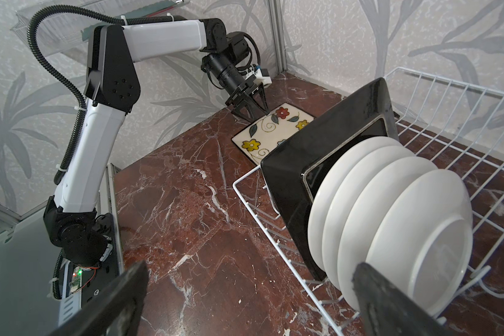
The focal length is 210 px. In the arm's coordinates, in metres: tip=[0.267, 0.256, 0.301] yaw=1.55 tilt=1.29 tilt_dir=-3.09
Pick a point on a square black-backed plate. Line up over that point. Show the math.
Square black-backed plate: at (297, 165)
Spot straight below the gripper: below the picture
Offset right in the picture: about 0.040 m
Offset up in the picture: about 0.134 m
Picture right, in the arm's axes = (cos(yaw), sin(yaw)) = (cos(1.55), sin(1.55)) = (0.021, 1.000)
Picture up, in the arm's axes = (-sin(yaw), cos(yaw)) = (-1.000, 0.021)
Move = offset right * picture right + offset up * picture up = 0.040 * (0.021, 1.000) + 0.134 * (-1.000, 0.021) = (-0.133, 0.043) m
Target = tip + move = (0.267, 0.256) + (-0.133, 0.043) = (0.134, 0.299) m
Length of the move = sqrt((-0.133)^2 + 0.043^2) = 0.140 m
Lined up already (within 0.02 m)? 0.140 >= 0.02, so no
